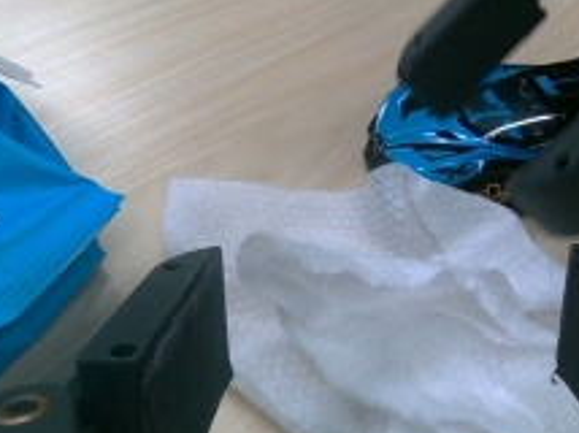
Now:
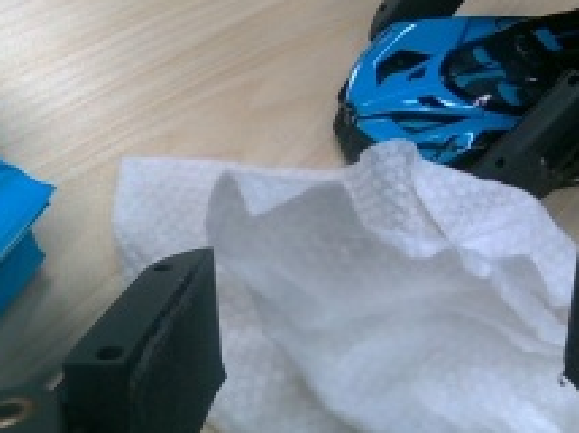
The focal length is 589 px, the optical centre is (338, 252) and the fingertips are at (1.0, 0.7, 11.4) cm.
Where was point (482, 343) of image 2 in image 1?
[462, 337]
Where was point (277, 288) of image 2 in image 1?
[292, 291]
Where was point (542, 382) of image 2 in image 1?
[511, 369]
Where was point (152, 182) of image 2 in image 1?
[195, 199]
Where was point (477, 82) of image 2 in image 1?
[486, 119]
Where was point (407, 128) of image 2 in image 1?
[426, 156]
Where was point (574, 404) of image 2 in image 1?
[538, 387]
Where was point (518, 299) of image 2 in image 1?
[494, 304]
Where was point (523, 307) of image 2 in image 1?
[498, 311]
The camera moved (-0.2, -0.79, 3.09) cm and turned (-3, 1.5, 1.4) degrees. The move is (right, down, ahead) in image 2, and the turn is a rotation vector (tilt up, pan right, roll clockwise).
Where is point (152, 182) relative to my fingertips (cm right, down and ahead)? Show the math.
In image 1: (195, 199)
Lens distortion: small
Without the rotation = (195, 199) rotated by (3, -1.5, -1.4) degrees = (176, 171)
Parallax in x = 176 − 152 = 24 px
Pixels from centre = 176 − 338 = -162 px
Depth = (focal length × move right − pixels from centre × move ahead) ÷ parallax = (589 × (-0.2) − (-162) × 3.09) ÷ 24 = (-117.8 − (-500.58)) ÷ 24 = 382.78 ÷ 24 = 15.9 cm
Right of the camera = (x − centre x) × depth ÷ focal length = (152 − 338) × 15.9 ÷ 589 = -5.0 cm
Down from the camera = (y − centre y) × depth ÷ focal length = (182 − 252) × 15.9 ÷ 589 = -1.9 cm
Offset = (right, down, depth) − fingertips = (-5.0, -1.9, 15.9) − (1.0, 0.7, 11.4) = (-6.0, -2.6, 4.5) cm
Would closing now pinch that exact spot? no
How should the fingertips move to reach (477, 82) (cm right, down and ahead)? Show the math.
In image 1: (486, 119)
Lens distortion: small
Without the rotation = (486, 119) rotated by (3, -1.5, -1.4) degrees = (468, 84)
Parallax in x = 468 − 477 = -9 px, too small to triangulate
Depth by eye ≈ 18.1 cm
Right of the camera = (x − centre x) × depth ÷ focal length = (477 − 338) × 18.1 ÷ 589 = 4.3 cm
Down from the camera = (y − centre y) × depth ÷ focal length = (82 − 252) × 18.1 ÷ 589 = -5.2 cm
Offset = (right, down, depth) − fingertips = (4.3, -5.2, 18.1) − (1.0, 0.7, 11.4) = (3.3, -5.9, 6.7) cm
Would closing now pinch that exact spot? no
